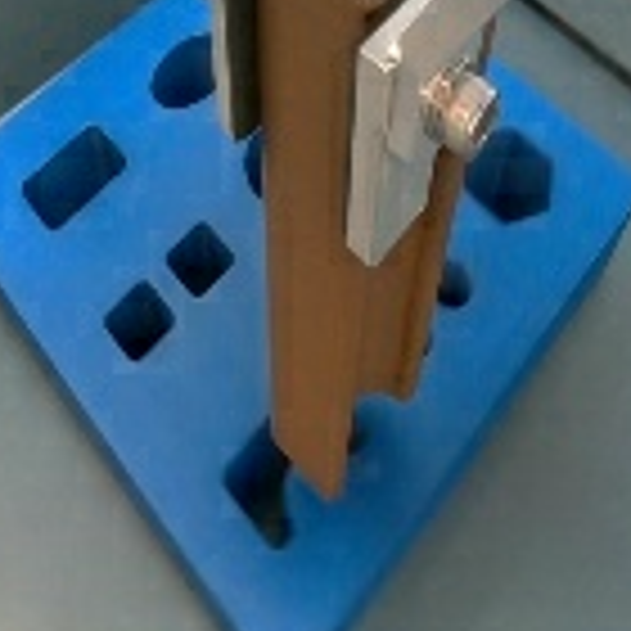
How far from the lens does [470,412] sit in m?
0.270

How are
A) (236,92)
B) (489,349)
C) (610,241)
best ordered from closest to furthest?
(236,92) → (489,349) → (610,241)

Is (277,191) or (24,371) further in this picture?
(24,371)

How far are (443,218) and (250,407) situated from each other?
12.1 centimetres

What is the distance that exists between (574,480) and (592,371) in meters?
0.044

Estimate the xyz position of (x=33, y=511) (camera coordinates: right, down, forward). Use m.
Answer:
(-0.122, 0.064, 0.299)

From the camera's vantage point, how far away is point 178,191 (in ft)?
1.010

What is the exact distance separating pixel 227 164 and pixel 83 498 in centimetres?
12.7

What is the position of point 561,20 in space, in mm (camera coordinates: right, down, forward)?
(146, -133, 424)

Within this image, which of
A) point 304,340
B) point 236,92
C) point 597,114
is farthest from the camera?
point 597,114

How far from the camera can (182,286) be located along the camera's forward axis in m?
0.289

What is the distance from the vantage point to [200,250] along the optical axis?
30.9 cm

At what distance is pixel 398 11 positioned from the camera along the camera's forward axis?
0.109 metres

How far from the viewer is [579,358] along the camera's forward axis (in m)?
0.338

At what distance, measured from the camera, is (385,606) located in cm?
28.9

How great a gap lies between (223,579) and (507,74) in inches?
8.77

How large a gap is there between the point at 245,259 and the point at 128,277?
0.161 feet

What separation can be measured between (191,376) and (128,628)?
82 millimetres

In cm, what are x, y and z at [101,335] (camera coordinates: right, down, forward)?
(-8.6, 0.6, 27.8)

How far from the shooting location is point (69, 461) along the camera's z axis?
30.9cm

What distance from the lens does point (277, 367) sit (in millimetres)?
200

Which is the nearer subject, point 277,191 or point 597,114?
point 277,191

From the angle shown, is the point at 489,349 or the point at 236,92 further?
the point at 489,349
